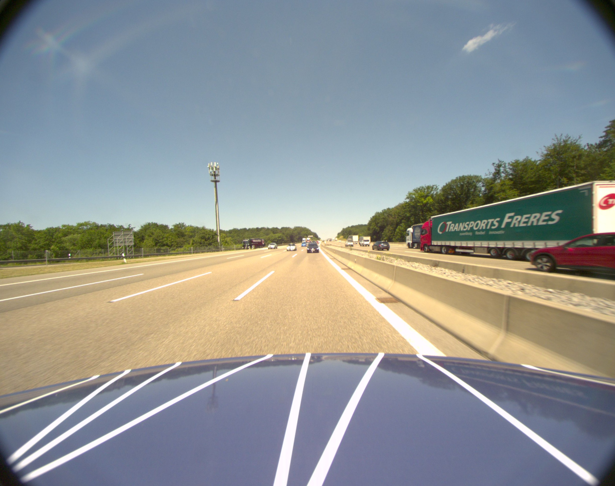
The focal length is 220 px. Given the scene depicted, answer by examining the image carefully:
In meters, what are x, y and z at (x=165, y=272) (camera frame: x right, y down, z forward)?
(-8.96, 1.69, 13.49)

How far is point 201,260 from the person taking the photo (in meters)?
22.9

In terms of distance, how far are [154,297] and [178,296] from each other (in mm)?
690

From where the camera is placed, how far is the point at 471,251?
19.1 m

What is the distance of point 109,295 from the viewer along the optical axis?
755 cm

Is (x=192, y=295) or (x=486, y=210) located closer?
(x=192, y=295)

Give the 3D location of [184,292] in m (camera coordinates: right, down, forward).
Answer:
(-4.37, 1.67, 7.62)

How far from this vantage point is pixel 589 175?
58.6 m

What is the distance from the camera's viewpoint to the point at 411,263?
360 inches

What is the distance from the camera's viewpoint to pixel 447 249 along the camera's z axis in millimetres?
21265

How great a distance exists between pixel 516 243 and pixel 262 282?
16162 millimetres

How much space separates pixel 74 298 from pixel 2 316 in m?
1.69

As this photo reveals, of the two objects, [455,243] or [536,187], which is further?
[536,187]

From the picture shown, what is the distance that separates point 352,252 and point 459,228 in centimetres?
975

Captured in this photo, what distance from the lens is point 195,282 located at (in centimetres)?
953

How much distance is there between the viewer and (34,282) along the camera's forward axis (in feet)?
36.0

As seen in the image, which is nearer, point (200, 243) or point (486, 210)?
point (486, 210)

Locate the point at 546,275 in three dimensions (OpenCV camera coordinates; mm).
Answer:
(10027, 1278, 9120)

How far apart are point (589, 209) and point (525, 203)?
3.17 metres

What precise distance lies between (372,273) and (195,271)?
1114cm

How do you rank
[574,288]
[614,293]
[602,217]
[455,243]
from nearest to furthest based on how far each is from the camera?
1. [614,293]
2. [574,288]
3. [602,217]
4. [455,243]

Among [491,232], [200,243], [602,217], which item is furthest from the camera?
[200,243]

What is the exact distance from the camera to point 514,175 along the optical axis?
6922 centimetres
